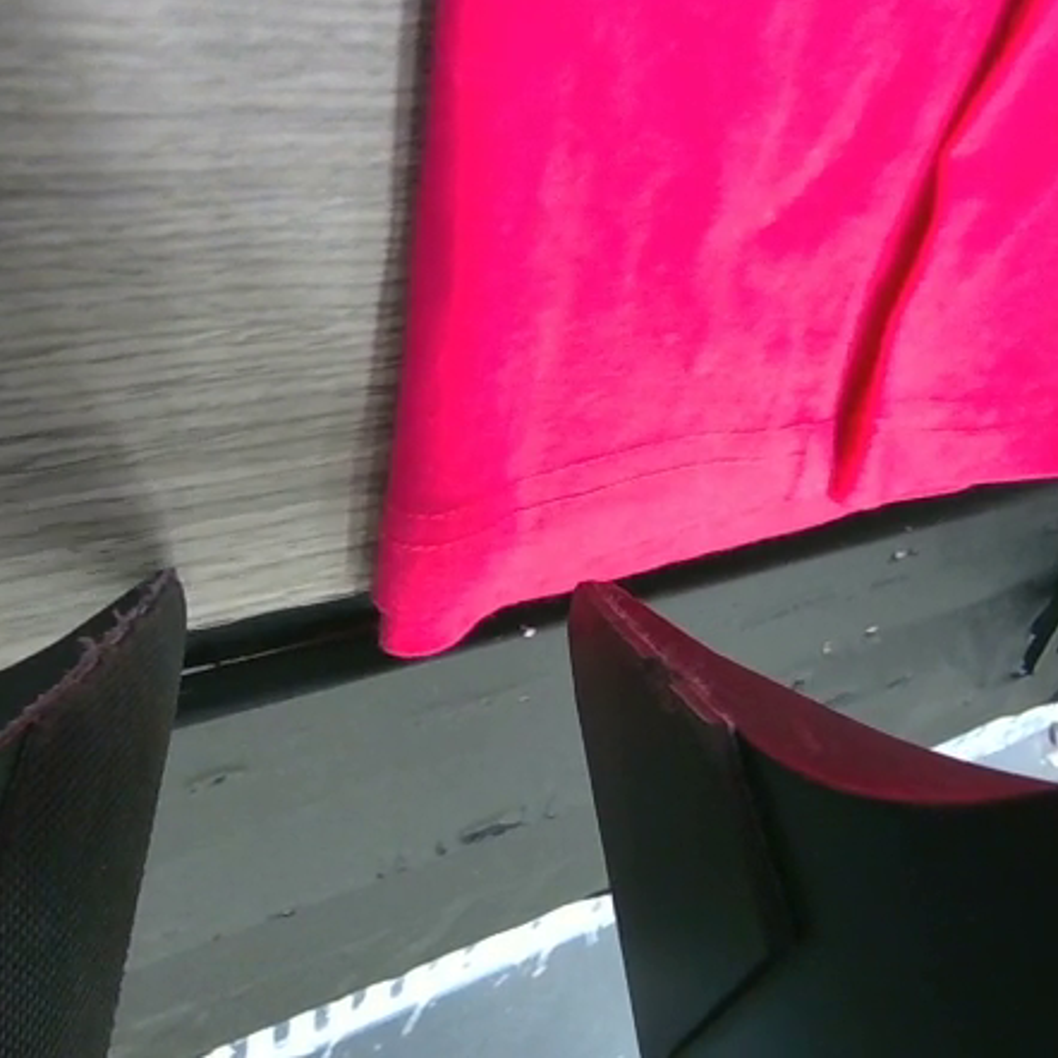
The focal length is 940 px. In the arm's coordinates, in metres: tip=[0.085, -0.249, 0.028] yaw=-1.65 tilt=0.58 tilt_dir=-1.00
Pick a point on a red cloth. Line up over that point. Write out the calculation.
Red cloth: pixel (793, 207)
Spot straight below the gripper: (336, 547)
Error right in the image: about 0.089 m
Error up in the image: about 0.050 m
Image right, in the arm's axes = (cos(yaw), sin(yaw)) = (cos(-1.65), sin(-1.65)) = (-0.079, -0.997)
Image up, in the arm's axes = (-sin(yaw), cos(yaw)) = (0.997, -0.079)
Move = error right * image right + error up * image up = 0.089 * (-0.079, -0.997) + 0.050 * (0.997, -0.079) = (0.043, -0.093) m
Goal = tip + move = (0.085, -0.249) + (0.043, -0.093) = (0.128, -0.342) m
Distance to move = sqrt(0.043^2 + (-0.093)^2) = 0.102 m
Lined up before moving (within 0.02 m)? 0.102 >= 0.02, so no
